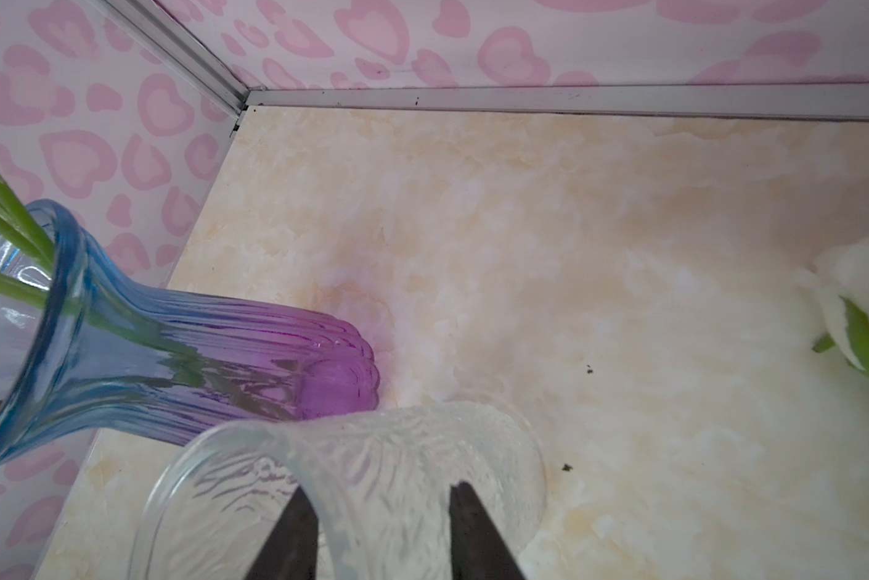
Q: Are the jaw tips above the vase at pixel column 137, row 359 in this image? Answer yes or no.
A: No.
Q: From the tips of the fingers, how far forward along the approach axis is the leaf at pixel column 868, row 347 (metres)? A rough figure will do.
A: 0.07 metres from the fingertips.
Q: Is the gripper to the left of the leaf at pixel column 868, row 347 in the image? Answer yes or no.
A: yes
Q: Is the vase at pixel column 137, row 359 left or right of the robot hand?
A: Easy: left.
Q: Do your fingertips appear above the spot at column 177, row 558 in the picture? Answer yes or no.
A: Yes.
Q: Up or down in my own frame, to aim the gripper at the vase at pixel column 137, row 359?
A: Shift down.
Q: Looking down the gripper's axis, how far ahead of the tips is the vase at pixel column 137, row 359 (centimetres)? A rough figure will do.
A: Around 8 centimetres forward.
